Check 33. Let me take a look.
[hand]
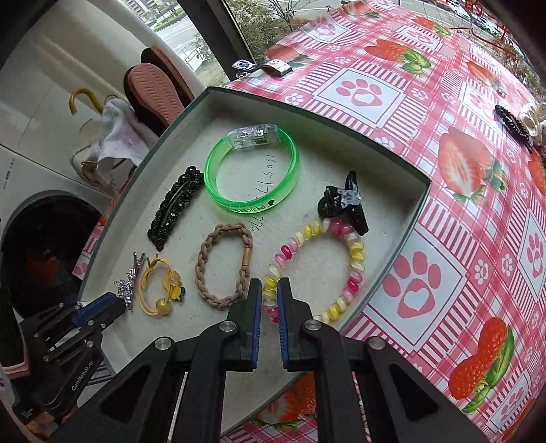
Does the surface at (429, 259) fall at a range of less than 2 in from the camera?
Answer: no
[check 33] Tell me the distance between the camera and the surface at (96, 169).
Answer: It's about 16.5 in away.
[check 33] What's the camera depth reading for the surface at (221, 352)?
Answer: 2.4 in, roughly.
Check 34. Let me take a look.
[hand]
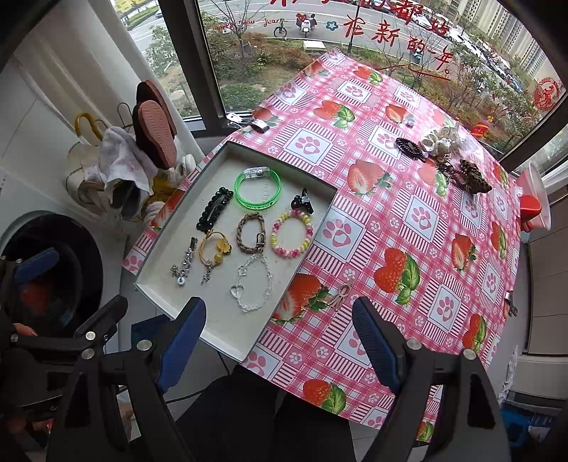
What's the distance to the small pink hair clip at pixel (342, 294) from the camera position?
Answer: 12.5 in or so.
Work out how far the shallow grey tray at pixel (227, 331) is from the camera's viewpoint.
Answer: About 12.0 in from the camera.
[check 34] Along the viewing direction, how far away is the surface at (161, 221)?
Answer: It's roughly 13.5 in from the lens.
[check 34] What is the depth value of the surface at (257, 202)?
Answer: Roughly 13.9 in.
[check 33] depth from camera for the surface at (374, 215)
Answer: About 5.2 in from the camera.
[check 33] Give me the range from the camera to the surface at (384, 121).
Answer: About 5.7 in.
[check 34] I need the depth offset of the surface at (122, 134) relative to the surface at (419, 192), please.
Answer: Depth difference is 2.6 in.
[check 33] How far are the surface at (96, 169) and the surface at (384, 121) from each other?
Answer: The distance is about 25.4 in.
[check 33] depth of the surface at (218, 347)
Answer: Close to 2.5 in.
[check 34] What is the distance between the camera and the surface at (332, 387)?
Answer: Roughly 11.2 in from the viewpoint.
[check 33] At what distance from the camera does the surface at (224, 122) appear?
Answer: The camera is 7.6 in from the surface at (224, 122).
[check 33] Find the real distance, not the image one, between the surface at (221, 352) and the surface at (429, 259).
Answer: My estimate is 5.6 in.
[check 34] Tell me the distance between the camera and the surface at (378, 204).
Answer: Around 14.0 in.
